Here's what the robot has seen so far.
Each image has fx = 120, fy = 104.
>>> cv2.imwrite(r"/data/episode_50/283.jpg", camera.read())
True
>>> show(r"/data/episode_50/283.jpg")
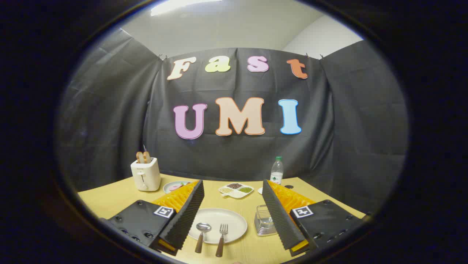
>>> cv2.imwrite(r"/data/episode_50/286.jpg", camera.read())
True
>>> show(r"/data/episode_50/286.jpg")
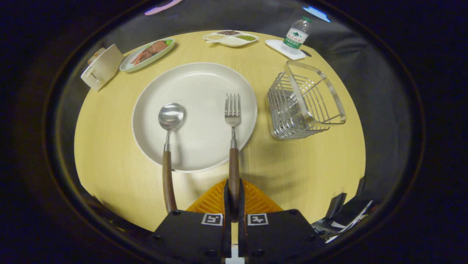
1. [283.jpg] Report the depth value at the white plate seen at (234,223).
The white plate seen at (234,223) lies at roughly 308 millimeters from the camera.
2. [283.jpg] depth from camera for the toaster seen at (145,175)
The camera is separated from the toaster seen at (145,175) by 447 millimeters.
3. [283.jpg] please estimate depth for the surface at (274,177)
The surface at (274,177) sits 584 millimeters from the camera.
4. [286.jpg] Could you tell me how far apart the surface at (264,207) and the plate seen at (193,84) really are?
The segment joining the surface at (264,207) and the plate seen at (193,84) has a length of 252 millimeters.
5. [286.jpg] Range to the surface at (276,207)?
The surface at (276,207) lies at roughly 80 millimeters from the camera.
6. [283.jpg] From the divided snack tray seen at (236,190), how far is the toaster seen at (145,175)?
A straight line from the divided snack tray seen at (236,190) to the toaster seen at (145,175) would be 502 millimeters long.
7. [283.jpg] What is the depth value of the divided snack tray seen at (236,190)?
The divided snack tray seen at (236,190) is at a depth of 612 millimeters.
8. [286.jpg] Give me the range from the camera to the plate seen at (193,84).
In camera coordinates, the plate seen at (193,84) has a depth of 210 millimeters.
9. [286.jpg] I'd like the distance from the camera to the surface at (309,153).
In camera coordinates, the surface at (309,153) has a depth of 208 millimeters.
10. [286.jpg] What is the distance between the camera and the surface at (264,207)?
The z-distance from the camera to the surface at (264,207) is 82 millimeters.
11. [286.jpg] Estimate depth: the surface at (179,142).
The surface at (179,142) appears at a camera distance of 183 millimeters.
